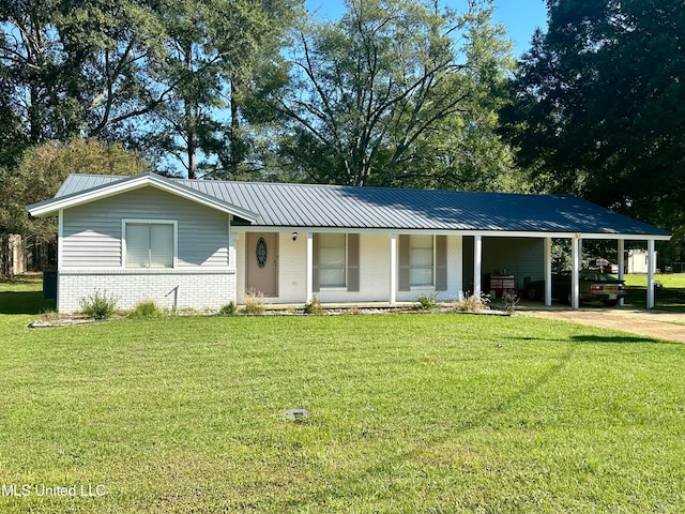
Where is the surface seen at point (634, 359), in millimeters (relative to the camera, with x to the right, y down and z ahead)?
(4673, 1638, 8289)

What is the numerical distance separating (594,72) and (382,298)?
14787mm

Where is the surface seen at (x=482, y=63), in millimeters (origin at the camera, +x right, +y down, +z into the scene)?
(8438, -11670, 31250)

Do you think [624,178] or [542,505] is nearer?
[542,505]

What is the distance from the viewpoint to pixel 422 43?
32469 mm

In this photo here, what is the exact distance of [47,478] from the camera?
3.76 m

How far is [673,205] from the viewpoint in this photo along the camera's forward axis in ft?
74.6

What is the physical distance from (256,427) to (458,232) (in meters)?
12.1

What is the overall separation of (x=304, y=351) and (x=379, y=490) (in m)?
5.00

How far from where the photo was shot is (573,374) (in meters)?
7.11

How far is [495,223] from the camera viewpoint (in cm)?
1675

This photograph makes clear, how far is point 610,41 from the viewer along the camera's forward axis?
21797 mm

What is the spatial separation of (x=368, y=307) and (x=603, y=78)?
47.8 ft

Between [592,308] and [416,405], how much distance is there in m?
13.5

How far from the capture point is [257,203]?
1617cm

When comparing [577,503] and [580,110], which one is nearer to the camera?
[577,503]

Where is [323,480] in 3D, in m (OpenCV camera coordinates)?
(-0.14, 1.63, 3.79)

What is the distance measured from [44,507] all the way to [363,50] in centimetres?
3406

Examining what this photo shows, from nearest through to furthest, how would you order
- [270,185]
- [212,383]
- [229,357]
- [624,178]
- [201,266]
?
[212,383]
[229,357]
[201,266]
[270,185]
[624,178]

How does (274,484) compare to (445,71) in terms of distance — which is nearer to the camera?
(274,484)

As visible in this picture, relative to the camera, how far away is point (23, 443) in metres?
4.39

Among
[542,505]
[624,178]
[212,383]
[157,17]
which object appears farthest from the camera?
[157,17]

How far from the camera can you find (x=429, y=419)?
513 cm
